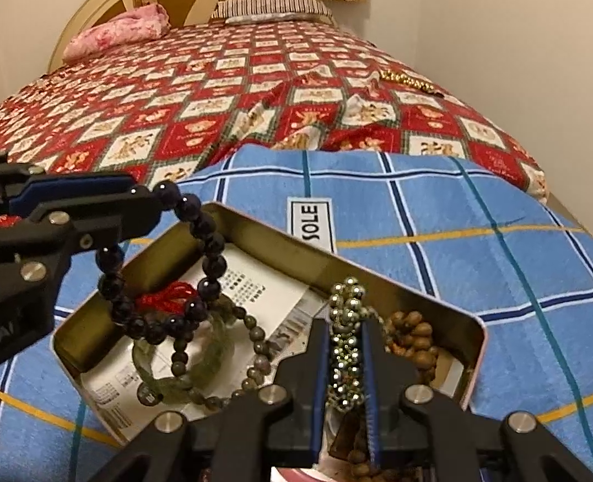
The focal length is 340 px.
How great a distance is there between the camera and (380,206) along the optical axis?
278 millimetres

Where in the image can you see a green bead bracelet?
(189, 371)

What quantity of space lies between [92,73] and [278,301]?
50.60 inches

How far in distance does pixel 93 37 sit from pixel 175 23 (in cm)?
56.3

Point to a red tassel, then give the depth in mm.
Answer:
(166, 295), 190 mm

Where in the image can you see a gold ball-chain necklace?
[345, 353]

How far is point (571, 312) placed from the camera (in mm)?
177

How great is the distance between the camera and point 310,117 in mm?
422

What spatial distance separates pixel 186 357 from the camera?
0.171 m

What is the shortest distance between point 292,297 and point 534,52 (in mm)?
1476

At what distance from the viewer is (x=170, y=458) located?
0.184 ft

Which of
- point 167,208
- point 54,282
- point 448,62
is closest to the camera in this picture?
point 54,282

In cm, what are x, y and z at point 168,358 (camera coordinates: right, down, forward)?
(-8.1, 7.1, 19.0)

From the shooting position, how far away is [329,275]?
20.1cm

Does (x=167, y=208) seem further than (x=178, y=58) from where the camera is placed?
No

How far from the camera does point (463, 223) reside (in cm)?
25.1

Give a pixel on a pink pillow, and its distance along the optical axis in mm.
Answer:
(118, 30), 1312 mm

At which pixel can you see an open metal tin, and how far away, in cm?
(264, 236), 21.6 cm

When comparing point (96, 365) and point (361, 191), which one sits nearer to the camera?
point (96, 365)

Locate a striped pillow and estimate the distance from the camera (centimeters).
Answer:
(269,5), 147.0 centimeters

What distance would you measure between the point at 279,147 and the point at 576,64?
1.228 meters

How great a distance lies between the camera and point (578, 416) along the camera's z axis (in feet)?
0.417

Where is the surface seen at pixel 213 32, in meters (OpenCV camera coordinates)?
(-0.419, -0.965, 1.336)
